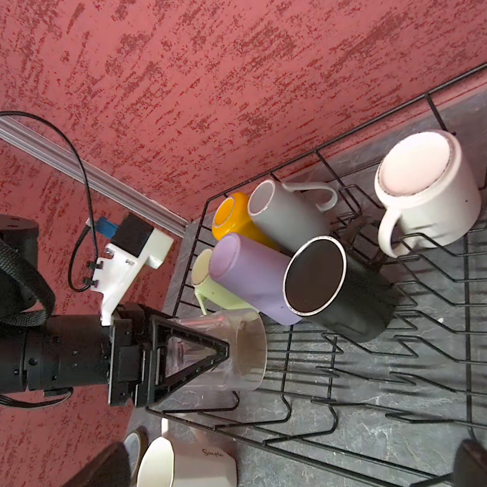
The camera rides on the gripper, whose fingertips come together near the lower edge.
- distance from fingertips to the white mug at <425, 184>: 26.9 centimetres.
- distance from fingertips to the lilac tumbler: 30.0 centimetres.
- distance from fingertips to the yellow cup at <231, 219>: 41.7 centimetres.
- distance from fingertips to the black mug at <339, 295>: 21.5 centimetres.
